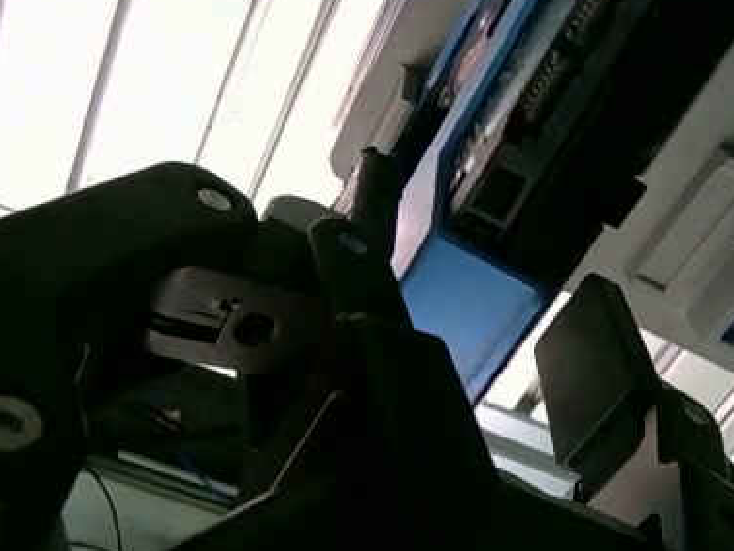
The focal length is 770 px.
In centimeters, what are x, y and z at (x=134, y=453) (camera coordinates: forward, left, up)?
(119.8, 35.5, -27.4)

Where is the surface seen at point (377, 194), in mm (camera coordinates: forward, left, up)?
(136, -2, 14)

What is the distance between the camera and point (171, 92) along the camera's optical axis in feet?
0.897

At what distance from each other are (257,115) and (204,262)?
7.19 inches

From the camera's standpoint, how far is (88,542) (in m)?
1.358

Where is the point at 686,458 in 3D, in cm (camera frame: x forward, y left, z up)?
(10.3, -4.5, -2.6)

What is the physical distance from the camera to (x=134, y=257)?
92 millimetres

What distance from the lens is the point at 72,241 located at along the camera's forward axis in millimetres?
89

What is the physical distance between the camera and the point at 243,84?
270mm

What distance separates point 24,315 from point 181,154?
21.5cm

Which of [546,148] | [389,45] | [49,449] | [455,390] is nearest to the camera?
[49,449]

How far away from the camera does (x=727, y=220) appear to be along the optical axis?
10.24 inches

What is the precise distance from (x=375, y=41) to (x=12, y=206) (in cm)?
15.1

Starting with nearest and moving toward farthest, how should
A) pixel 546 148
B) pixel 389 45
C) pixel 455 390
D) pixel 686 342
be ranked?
pixel 455 390 → pixel 546 148 → pixel 389 45 → pixel 686 342

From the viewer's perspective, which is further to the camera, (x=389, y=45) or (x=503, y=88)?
(x=389, y=45)

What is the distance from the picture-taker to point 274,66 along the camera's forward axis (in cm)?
26.6

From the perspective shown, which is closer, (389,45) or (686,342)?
(389,45)

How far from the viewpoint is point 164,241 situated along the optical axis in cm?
9.6

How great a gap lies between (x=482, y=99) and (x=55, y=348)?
9.7 cm

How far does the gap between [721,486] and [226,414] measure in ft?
4.300

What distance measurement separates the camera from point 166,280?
9.8cm

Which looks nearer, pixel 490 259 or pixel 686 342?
pixel 490 259

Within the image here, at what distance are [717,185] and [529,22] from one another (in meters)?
0.149
